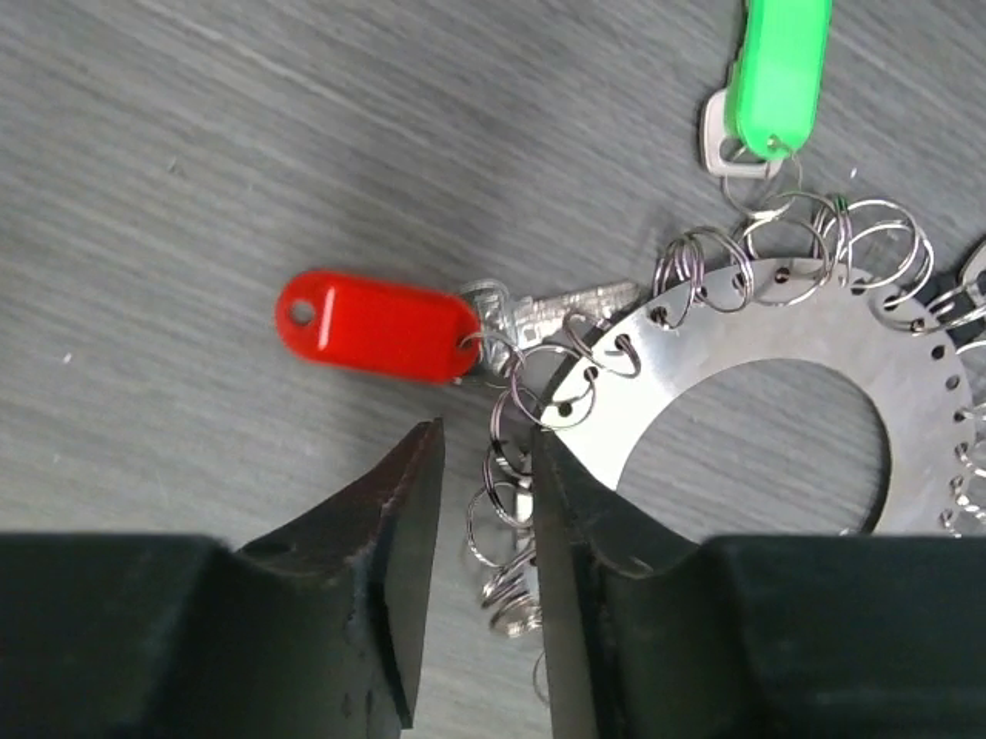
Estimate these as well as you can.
If this photo were printed as a transparency, would the red key at pixel (341, 319) appear on the left or right when viewed face-down?
(A) left (B) right

B

Which image half, left or right, should the arm drop a lid in so it is on the other side from the red key at pixel (341, 319)?
(A) right (B) left

A

If the plain silvery key at pixel (526, 322) were nudged slightly to the left from the camera's view, would the plain silvery key at pixel (526, 322) and the green-headed key at pixel (775, 85) end up further apart or closer together?
(A) closer together (B) further apart

B

From the camera's angle, does the green-headed key at pixel (775, 85) head right if it's pushed at the plain silvery key at pixel (526, 322)?
(A) no (B) yes

A

